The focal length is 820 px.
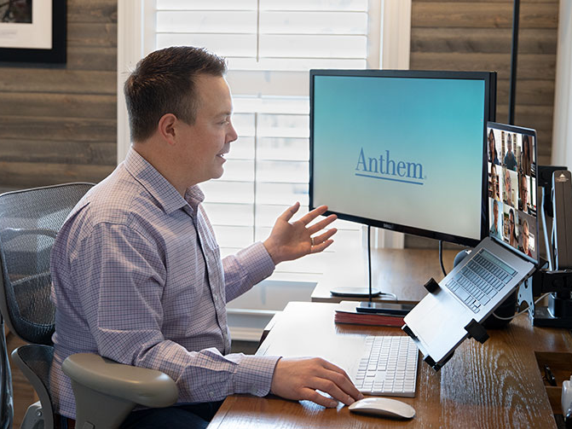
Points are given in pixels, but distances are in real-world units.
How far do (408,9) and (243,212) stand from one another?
949 millimetres

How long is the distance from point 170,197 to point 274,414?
1.86ft

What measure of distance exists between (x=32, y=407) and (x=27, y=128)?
1550 millimetres

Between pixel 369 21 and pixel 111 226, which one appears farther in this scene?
pixel 369 21

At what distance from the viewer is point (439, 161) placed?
1.94m

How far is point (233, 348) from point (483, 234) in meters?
1.57

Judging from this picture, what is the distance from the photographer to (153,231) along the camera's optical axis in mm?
1646

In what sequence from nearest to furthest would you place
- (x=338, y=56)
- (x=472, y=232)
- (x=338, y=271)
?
(x=472, y=232), (x=338, y=271), (x=338, y=56)

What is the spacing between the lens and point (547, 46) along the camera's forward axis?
9.51ft

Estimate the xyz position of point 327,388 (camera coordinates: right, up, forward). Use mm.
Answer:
(72, -300, 1419)

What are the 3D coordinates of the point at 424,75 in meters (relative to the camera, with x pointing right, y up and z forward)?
(0.33, 0.33, 1.96)

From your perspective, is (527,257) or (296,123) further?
(296,123)

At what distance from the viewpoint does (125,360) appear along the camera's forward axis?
154 centimetres

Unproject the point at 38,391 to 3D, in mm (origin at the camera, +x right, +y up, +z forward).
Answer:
(-545, -389, 1789)

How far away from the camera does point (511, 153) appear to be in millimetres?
1622

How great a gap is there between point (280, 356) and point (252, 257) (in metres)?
0.54

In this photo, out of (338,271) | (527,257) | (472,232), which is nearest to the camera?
(527,257)

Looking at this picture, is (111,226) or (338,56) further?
(338,56)

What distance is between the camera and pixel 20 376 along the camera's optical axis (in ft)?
9.38

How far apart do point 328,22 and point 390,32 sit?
9.1 inches

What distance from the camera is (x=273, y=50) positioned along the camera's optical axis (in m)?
3.04

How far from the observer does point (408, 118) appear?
2001mm

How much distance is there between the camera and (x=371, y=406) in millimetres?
1374
